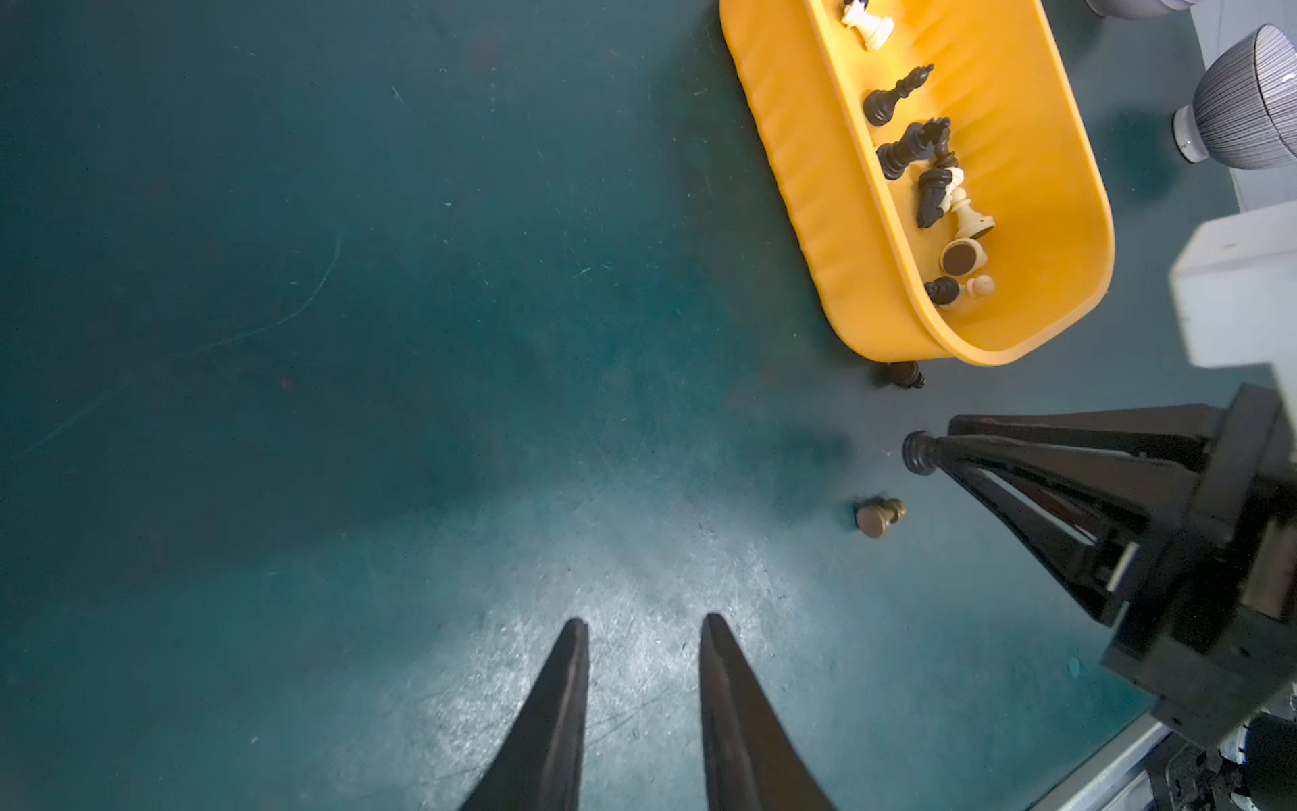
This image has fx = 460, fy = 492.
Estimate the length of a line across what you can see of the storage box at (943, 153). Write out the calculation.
True span ≈ 16.5 cm
Edges: (786, 208), (1077, 108)
Span in the image = √((1077 − 786)² + (208 − 108)²) = 308 px
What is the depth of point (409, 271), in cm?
17.6
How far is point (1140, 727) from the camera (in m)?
0.308
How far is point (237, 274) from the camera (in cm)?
15.6
